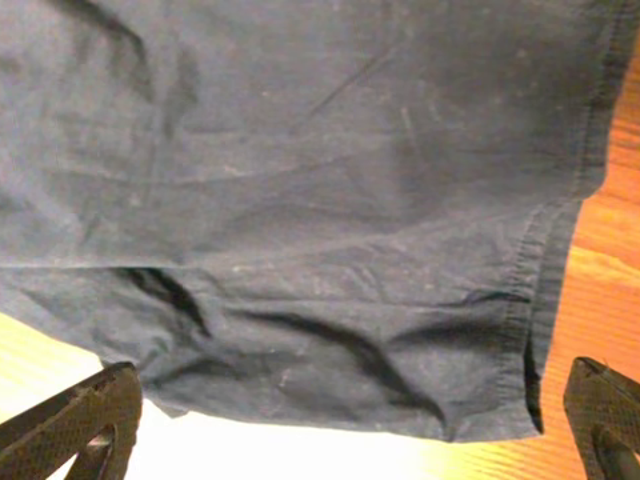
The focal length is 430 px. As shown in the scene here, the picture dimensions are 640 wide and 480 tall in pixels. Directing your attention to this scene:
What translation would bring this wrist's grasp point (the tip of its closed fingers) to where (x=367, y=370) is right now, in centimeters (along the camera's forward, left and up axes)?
(15.8, -2.2, -4.2)

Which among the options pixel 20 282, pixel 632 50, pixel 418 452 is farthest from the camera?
pixel 20 282

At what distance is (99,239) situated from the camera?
266 millimetres

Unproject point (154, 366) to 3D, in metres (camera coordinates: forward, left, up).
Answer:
(0.270, 0.100, -0.077)

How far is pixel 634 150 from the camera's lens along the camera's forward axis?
222 mm

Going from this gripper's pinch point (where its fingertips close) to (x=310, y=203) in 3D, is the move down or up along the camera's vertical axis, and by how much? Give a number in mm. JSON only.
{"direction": "up", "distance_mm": 55}

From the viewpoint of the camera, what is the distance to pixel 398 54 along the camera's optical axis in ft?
0.768

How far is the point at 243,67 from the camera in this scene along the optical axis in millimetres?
247

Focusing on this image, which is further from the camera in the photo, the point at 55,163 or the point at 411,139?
the point at 55,163

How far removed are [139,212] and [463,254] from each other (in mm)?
191

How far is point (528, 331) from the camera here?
0.236 meters

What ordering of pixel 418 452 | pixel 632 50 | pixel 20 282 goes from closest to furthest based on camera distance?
pixel 632 50 → pixel 418 452 → pixel 20 282

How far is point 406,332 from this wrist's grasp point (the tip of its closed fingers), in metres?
0.162

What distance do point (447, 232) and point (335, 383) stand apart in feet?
0.361

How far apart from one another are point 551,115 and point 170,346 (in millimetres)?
256

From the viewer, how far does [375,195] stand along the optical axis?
0.794ft

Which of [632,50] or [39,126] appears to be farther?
[39,126]

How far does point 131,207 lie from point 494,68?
0.222m

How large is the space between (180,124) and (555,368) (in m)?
0.259

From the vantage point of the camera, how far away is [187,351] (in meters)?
0.267

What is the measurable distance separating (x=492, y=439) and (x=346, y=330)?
0.107 metres

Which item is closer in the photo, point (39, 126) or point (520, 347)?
point (520, 347)

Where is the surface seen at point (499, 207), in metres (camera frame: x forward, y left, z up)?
(0.230, -0.098, 0.018)

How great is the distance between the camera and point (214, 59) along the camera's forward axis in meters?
0.248

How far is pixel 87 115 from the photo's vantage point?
26.1cm

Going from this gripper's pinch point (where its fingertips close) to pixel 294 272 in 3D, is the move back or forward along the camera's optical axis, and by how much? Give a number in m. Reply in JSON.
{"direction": "forward", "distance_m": 0.159}

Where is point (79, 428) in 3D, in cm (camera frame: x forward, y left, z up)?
(7.8, 4.2, -3.3)
